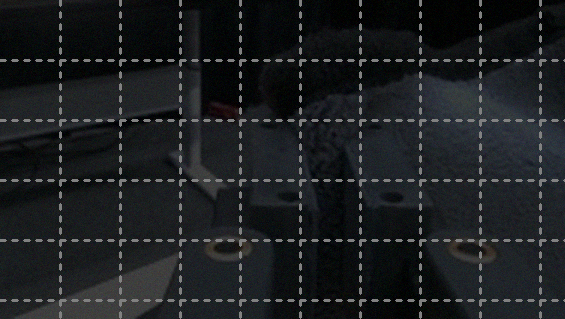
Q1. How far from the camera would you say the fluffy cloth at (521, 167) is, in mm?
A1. 155

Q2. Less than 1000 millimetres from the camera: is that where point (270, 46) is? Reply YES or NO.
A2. NO

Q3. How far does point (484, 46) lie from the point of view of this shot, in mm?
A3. 169

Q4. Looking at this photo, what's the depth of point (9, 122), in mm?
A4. 1530

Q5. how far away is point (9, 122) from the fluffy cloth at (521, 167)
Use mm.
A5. 1602

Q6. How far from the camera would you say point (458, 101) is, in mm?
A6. 153

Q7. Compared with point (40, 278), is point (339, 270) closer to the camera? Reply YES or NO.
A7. YES

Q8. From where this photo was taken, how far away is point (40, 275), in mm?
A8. 1403

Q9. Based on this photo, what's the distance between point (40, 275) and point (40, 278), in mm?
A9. 9

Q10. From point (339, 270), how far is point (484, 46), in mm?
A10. 100

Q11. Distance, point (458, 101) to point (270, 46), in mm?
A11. 2272

